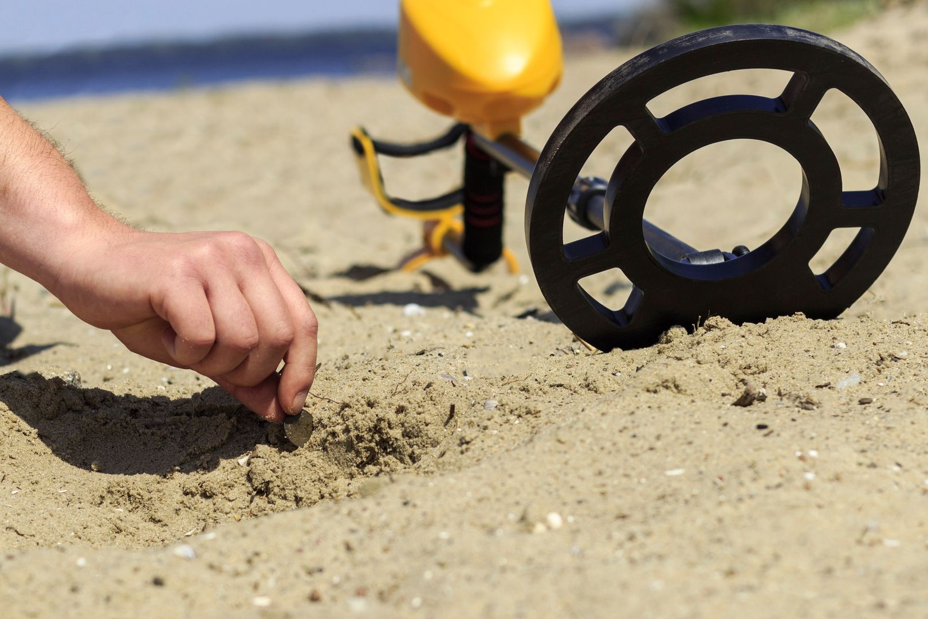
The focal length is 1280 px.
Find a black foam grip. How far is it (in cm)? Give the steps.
Location: (483, 206)
Opposite edges: (471, 136), (483, 268)
Size in pixels = sqrt((483 - 471)^2 + (268 - 136)^2) = 133 px
Actual size: about 12.0 cm
Depth = focal length * actual size / size in pixels = 1280 * 12.0 / 133 = 115.5 cm
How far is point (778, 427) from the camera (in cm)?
61.9
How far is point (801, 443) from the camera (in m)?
0.602
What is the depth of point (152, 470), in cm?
70.6
